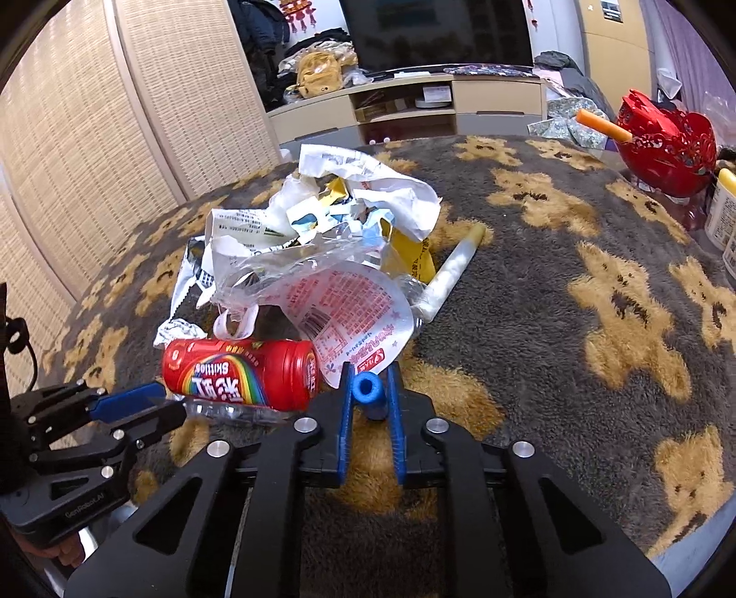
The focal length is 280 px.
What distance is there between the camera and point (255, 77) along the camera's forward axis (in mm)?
1258

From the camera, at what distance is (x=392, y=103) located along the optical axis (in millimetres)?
1251

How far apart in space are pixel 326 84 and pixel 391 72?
0.42m

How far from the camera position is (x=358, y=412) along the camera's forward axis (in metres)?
0.14

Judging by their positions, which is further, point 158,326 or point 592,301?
point 158,326

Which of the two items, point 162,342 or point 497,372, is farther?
point 162,342

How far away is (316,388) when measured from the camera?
0.429ft

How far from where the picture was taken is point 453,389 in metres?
0.13

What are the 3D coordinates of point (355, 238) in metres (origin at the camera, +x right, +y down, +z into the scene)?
(-0.005, -0.028, 0.123)

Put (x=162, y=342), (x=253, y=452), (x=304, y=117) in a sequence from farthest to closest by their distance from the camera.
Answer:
(x=304, y=117), (x=162, y=342), (x=253, y=452)

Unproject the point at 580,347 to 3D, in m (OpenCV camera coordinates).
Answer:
(0.118, 0.025, 0.123)

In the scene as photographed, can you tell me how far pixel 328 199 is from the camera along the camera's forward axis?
163 mm

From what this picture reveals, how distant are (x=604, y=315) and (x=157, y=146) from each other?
0.94 metres

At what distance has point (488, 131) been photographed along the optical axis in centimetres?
113.6

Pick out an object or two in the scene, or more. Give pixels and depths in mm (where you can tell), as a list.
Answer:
- small blue foam tube (369, 390): 106 mm
- printed clear plastic bag (349, 307)
- bear-print plush table cover (575, 330): 131 mm

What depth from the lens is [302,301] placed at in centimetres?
13.5

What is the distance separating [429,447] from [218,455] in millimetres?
60

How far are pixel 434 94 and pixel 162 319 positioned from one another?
4.793ft
